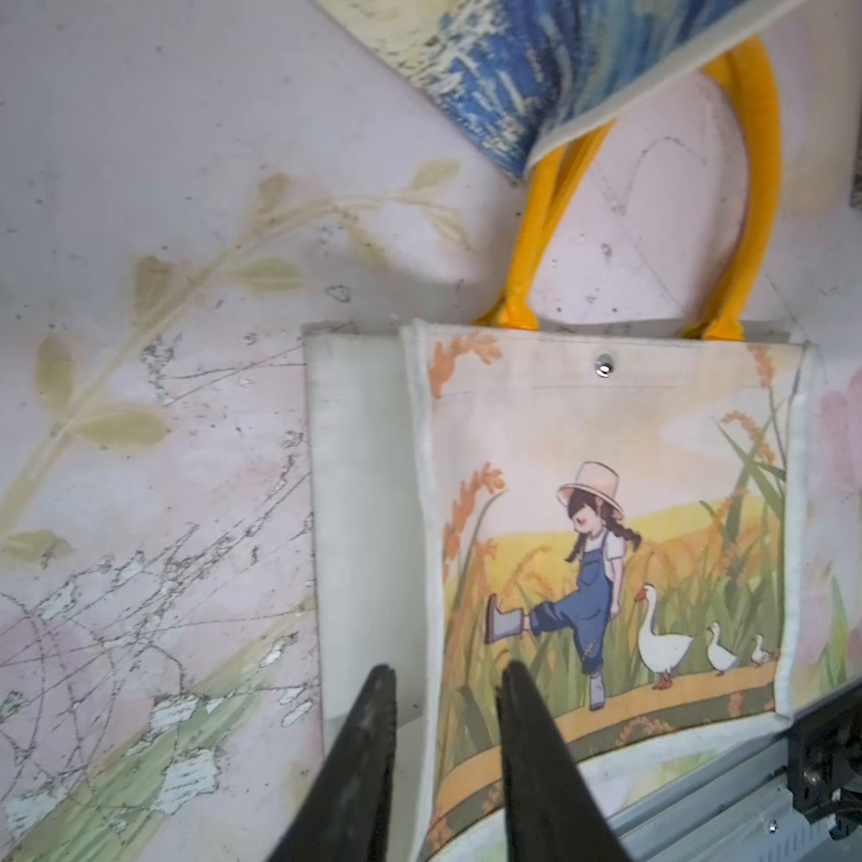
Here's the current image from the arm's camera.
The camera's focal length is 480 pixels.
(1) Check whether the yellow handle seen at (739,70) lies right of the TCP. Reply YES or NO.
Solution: YES.
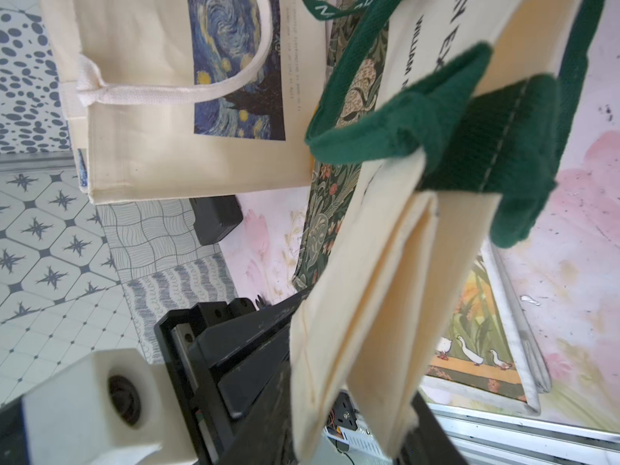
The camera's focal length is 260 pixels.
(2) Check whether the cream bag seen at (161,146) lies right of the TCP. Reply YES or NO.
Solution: NO.
